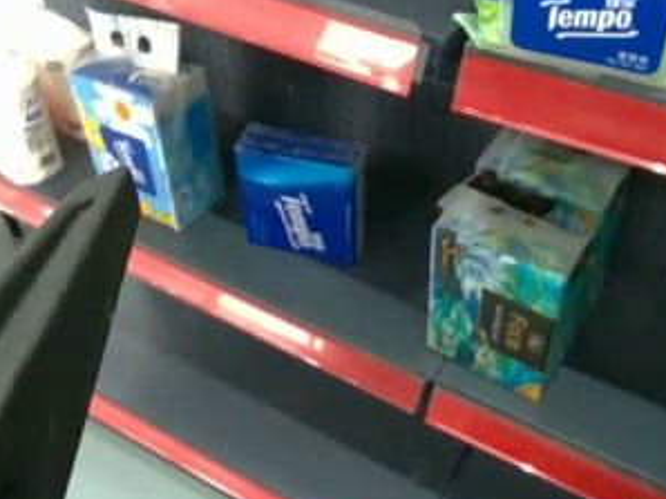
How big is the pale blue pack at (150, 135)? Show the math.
Physical size ≈ 21.1 cm
Opposite edges: (136, 65), (168, 225)
Apparent size = √((168 − 136)² + (225 − 65)²) = 163 px
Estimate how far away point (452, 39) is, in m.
0.508
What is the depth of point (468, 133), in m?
0.925
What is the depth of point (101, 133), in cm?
93.2
